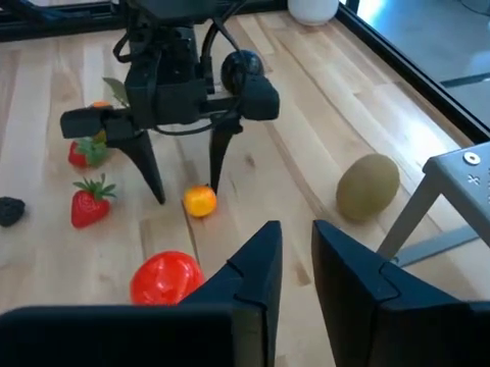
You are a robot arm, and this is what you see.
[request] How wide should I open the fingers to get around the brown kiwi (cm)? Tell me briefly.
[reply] Somewhere near 4.9 cm.
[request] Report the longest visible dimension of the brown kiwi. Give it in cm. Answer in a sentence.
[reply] I'd put the brown kiwi at 7.0 cm.
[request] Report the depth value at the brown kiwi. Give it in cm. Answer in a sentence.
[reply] The depth is 30.5 cm.
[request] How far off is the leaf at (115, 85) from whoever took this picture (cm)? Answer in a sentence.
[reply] It's 37.7 cm away.
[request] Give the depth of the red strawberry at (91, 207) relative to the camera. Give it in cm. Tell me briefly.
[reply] Roughly 29.8 cm.
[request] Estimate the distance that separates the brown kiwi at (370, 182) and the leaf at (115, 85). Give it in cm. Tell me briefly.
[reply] About 29.8 cm apart.
